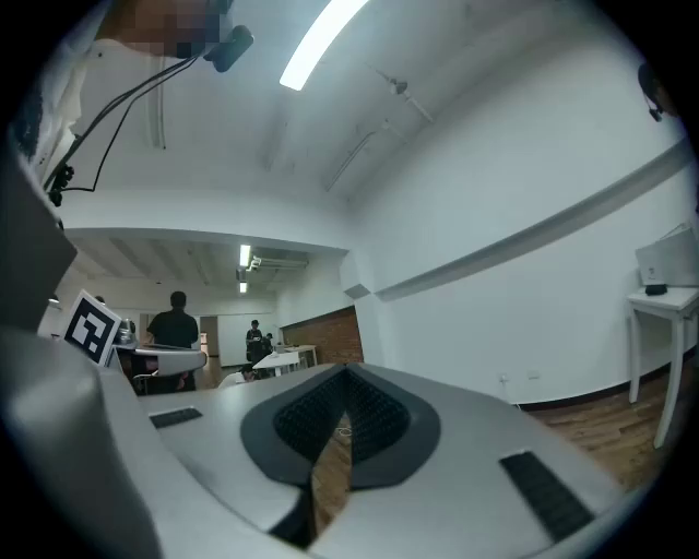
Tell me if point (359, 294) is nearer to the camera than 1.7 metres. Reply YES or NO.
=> NO.
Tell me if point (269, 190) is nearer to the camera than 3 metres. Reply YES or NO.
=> YES.
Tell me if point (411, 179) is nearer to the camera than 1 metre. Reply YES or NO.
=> NO.
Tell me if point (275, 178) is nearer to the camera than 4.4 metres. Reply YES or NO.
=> YES.
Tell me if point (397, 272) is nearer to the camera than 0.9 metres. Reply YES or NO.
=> NO.
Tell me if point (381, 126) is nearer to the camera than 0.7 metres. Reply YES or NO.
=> NO.
